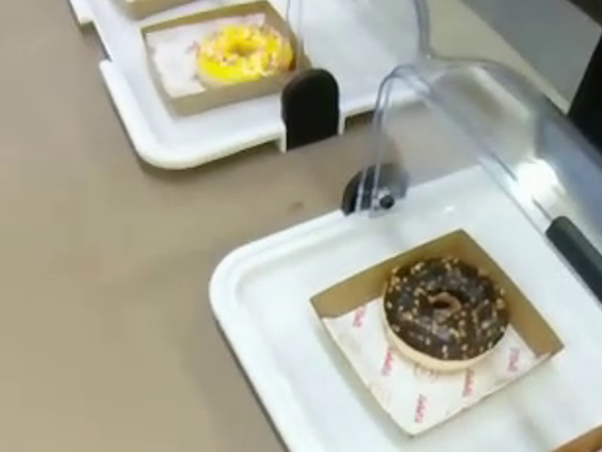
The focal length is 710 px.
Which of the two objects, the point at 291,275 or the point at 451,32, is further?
the point at 451,32

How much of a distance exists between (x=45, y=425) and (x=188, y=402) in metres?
0.11

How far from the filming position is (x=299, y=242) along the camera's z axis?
548mm

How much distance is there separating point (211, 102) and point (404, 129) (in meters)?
0.24

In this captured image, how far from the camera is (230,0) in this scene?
805mm

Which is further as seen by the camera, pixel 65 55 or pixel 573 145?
pixel 65 55

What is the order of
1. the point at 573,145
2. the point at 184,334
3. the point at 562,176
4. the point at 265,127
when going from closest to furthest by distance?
1. the point at 562,176
2. the point at 573,145
3. the point at 184,334
4. the point at 265,127

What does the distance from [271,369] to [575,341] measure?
237 millimetres

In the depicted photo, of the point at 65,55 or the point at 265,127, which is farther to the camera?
the point at 65,55

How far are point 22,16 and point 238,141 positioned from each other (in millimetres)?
400

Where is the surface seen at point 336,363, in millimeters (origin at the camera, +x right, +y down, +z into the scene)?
(25, 99, 501)

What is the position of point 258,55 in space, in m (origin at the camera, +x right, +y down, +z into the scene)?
(-0.044, -0.169, 0.686)

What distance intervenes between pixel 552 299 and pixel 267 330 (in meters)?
0.23

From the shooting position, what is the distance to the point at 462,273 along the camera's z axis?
1.702 ft

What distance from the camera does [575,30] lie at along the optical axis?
237.1 centimetres

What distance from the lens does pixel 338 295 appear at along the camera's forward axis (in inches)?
20.33

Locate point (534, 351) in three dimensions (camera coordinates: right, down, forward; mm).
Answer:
(175, 93, 504)

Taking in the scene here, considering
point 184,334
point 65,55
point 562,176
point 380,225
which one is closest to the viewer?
point 562,176

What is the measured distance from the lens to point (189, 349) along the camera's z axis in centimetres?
51.4

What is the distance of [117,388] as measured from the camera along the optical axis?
49.3 centimetres

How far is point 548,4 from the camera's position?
2472 millimetres

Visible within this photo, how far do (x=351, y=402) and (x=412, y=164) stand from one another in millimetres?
188

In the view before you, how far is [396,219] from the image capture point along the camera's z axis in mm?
584
